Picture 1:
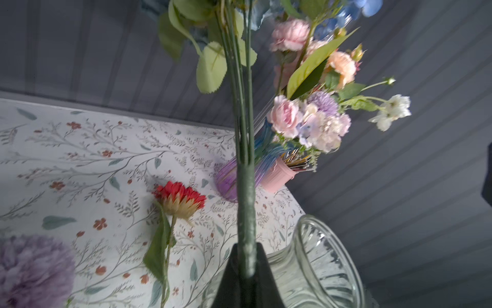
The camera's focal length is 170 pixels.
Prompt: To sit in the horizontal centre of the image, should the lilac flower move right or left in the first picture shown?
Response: Left.

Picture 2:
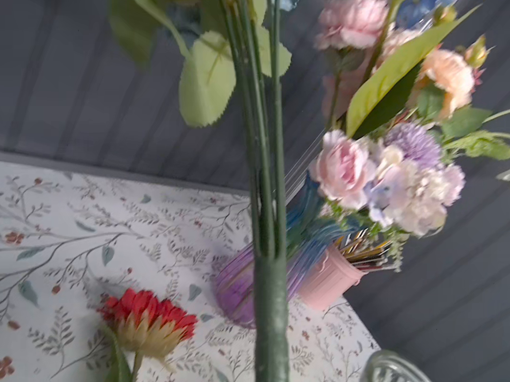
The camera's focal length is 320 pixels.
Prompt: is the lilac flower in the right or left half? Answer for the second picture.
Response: Right.

